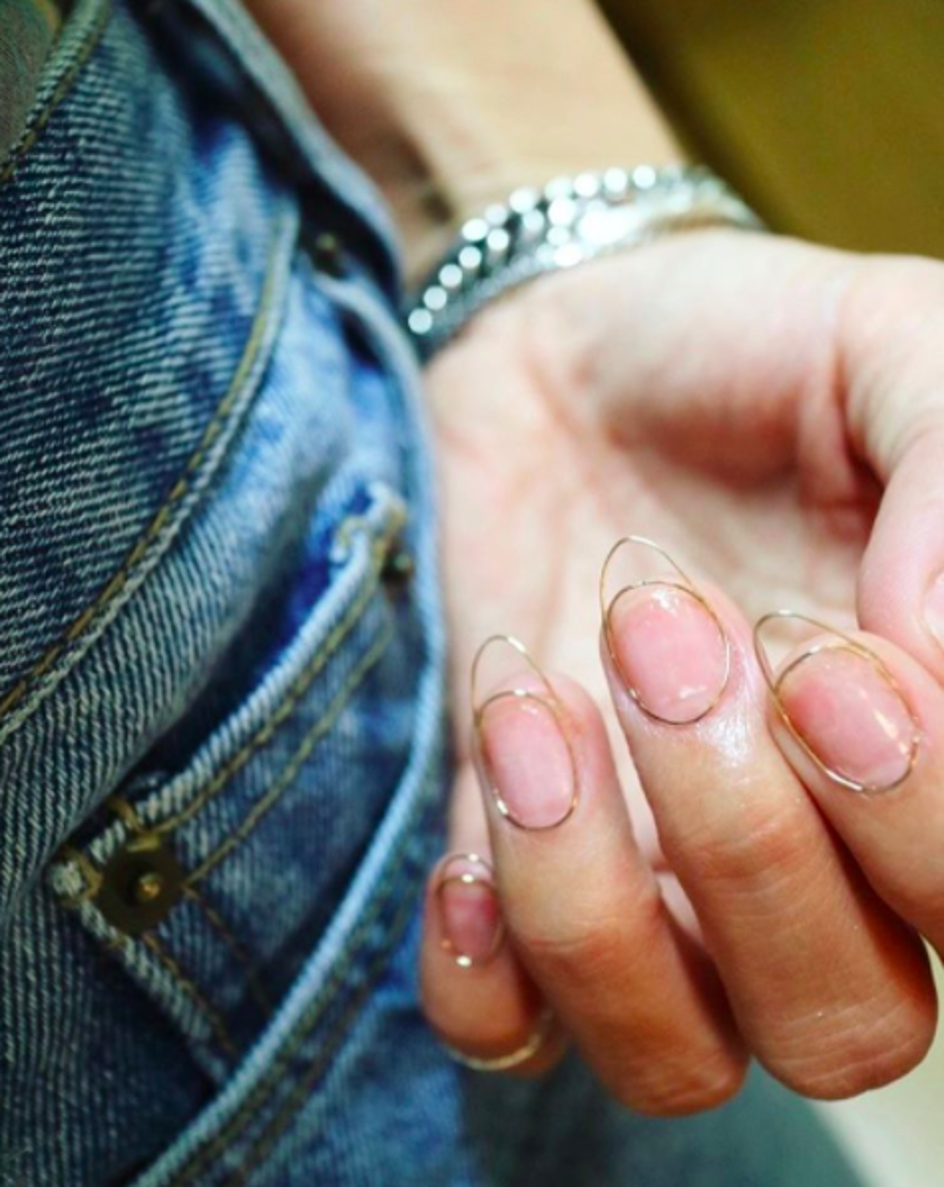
<question>From the camera, how far is the silver bracelet at (564, 237)? Roughly is fine. Tell me briefly.</question>
<answer>Around 26 cm.</answer>
